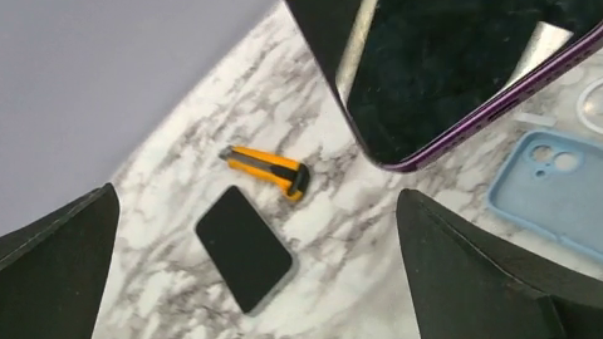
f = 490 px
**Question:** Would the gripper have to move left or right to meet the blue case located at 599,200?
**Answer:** right

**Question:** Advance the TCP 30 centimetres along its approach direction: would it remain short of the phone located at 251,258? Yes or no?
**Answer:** no

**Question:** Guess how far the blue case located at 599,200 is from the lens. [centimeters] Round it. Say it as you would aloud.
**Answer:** thirty-three centimetres

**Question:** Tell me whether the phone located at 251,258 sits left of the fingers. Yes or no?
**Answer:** yes

